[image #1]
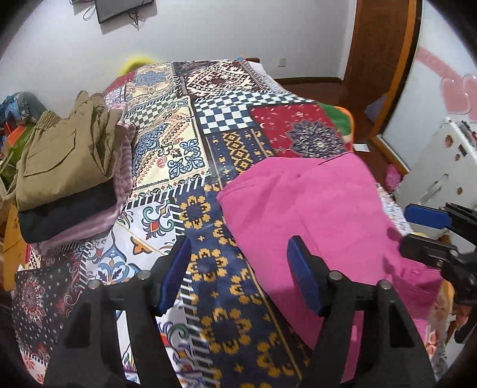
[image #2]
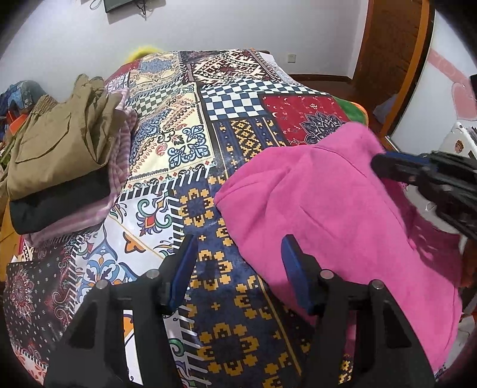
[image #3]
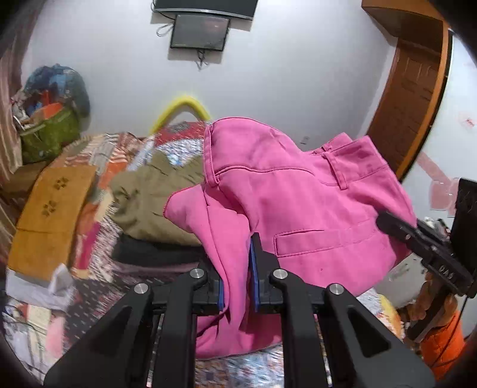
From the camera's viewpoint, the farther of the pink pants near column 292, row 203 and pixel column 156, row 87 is pixel column 156, row 87.
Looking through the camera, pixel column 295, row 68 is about 50.9in away.
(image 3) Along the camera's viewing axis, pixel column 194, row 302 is 2.6in out.
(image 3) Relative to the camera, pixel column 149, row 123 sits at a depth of 53.3in.
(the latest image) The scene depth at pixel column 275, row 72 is 51.3in.
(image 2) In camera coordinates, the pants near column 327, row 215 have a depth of 4.7in.
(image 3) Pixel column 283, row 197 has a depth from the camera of 4.9in.
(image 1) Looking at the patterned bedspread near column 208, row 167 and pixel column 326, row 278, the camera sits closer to pixel column 326, row 278.
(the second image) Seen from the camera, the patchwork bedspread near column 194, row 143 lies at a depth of 8.3in.
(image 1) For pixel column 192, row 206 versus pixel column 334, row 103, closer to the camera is pixel column 192, row 206.
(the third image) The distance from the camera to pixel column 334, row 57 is 48.5in.
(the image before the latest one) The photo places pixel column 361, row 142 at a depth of 4.9in.
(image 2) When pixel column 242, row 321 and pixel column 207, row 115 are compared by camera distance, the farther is pixel column 207, row 115.
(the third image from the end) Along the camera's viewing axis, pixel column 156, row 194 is 8.9in out.
